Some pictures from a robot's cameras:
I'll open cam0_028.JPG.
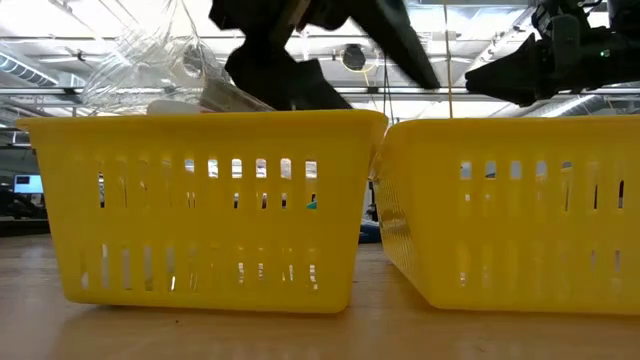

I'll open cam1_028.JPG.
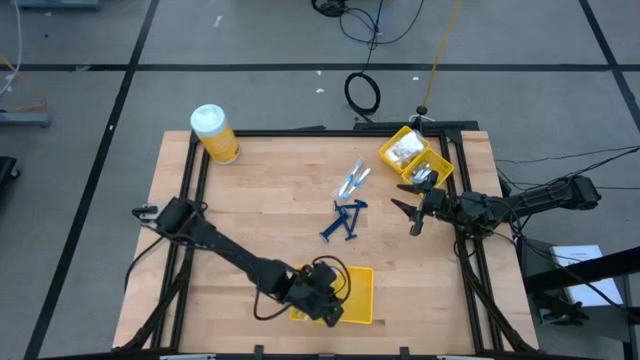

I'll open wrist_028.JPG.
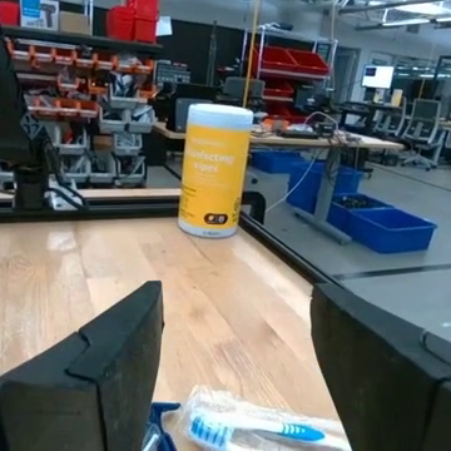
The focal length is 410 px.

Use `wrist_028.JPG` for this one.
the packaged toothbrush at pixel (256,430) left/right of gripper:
right
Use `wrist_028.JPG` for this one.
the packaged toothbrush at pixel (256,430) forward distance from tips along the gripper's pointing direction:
5.7 inches
